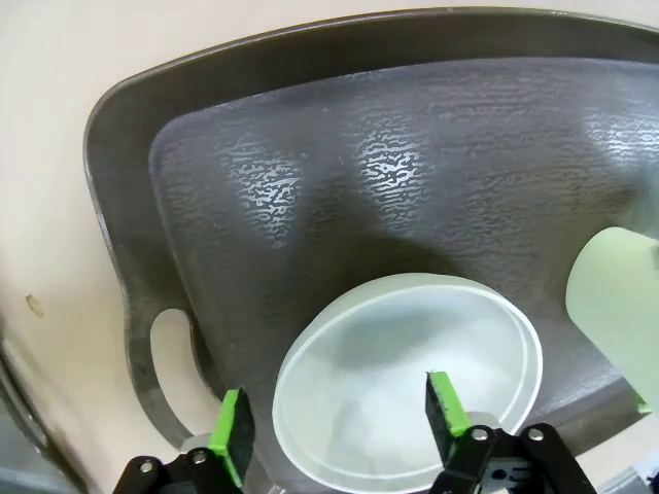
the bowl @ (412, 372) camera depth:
16.1 centimetres
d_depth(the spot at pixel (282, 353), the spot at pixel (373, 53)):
4.5 centimetres
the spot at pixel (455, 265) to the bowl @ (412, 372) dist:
5.5 centimetres
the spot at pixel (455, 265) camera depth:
17.3 centimetres
